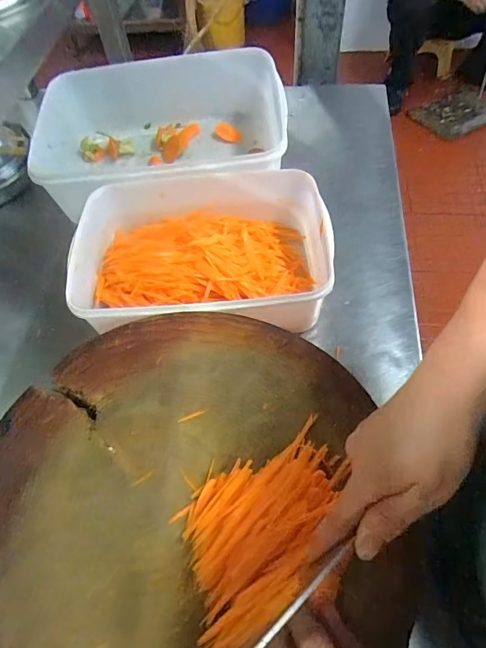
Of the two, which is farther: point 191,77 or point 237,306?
point 191,77

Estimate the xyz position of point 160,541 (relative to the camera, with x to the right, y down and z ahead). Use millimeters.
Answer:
(-71, 187, 368)

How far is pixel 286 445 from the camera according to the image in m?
0.402

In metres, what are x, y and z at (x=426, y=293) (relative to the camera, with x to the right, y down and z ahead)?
(0.639, -0.106, 1.490)

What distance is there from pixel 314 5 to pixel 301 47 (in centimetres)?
10.5

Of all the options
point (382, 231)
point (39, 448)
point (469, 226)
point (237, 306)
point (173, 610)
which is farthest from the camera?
point (469, 226)

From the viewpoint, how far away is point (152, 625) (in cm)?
33.6

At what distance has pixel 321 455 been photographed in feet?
1.259

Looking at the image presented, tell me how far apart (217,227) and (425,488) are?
46.2 cm

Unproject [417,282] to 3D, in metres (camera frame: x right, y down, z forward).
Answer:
(0.619, -0.148, 1.521)

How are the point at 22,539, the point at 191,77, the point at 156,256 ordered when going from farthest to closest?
the point at 191,77
the point at 156,256
the point at 22,539

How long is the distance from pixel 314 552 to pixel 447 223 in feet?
5.473

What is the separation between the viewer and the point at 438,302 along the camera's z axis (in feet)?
4.746

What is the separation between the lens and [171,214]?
2.147ft

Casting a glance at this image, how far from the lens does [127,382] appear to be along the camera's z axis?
17.49 inches

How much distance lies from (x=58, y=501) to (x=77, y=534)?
0.037 meters

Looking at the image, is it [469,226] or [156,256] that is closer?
[156,256]

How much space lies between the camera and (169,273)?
54.5 centimetres

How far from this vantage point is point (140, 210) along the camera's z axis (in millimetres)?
643

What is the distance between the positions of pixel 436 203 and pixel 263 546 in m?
1.706

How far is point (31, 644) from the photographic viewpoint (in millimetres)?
332

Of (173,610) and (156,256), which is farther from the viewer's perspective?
(156,256)

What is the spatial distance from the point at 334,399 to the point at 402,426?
0.139 meters
